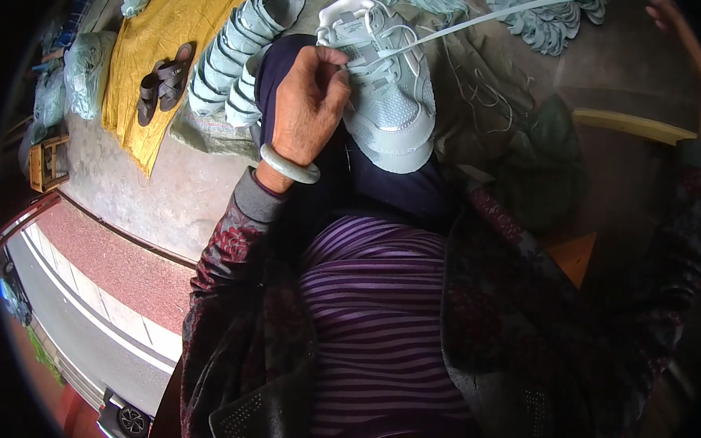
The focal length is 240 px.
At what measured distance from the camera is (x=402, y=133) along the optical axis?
259mm

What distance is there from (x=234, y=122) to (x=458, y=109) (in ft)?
2.24

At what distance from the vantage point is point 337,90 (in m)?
0.22

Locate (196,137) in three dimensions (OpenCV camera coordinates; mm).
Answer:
(-505, -261, 645)

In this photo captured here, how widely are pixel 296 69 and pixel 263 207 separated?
0.14m

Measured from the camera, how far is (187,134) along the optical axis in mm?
633

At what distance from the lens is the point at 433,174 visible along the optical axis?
326 millimetres

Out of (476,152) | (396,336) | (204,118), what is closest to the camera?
(396,336)

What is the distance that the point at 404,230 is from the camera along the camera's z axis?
0.32 m

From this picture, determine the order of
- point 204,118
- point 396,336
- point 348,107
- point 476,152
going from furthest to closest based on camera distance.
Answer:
point 476,152
point 204,118
point 348,107
point 396,336

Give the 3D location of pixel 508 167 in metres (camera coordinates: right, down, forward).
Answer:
(0.536, -0.177, 0.691)

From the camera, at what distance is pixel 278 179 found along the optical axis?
0.782 feet

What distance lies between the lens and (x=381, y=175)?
0.33 metres

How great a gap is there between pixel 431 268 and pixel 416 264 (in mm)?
17

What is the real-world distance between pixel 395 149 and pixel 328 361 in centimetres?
23.4

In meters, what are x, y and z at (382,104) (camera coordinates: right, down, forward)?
(0.035, -0.128, 0.250)

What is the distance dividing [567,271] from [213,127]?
118.3 centimetres

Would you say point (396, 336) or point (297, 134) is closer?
point (396, 336)

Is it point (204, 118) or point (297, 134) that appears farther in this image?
point (204, 118)

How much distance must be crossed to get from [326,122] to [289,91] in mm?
47

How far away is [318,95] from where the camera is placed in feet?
0.71

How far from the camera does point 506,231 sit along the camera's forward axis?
27.6 centimetres
